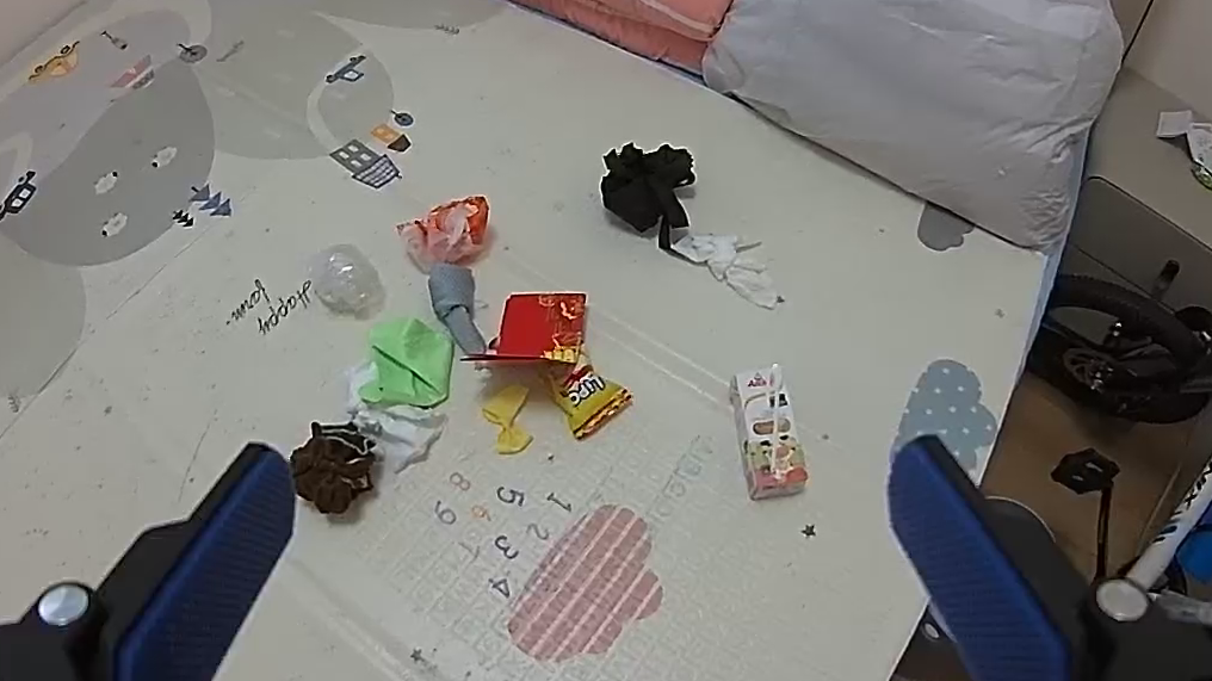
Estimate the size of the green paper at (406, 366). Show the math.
Real span ≈ 8.7 cm
Endpoints: (402, 403), (413, 319)
Span in the image = √((413 − 402)² + (403 − 319)²) = 85 px
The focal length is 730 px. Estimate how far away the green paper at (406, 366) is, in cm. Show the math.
Distance = focal length × real span / span in the image = 730 × 8.7 / 85 = 74.7 cm
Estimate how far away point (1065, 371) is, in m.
1.14
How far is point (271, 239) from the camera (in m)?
0.83
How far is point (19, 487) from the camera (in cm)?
61.3
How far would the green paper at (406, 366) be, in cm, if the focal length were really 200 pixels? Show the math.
Distance = focal length × real span / span in the image = 200 × 8.7 / 85 = 20.5 cm
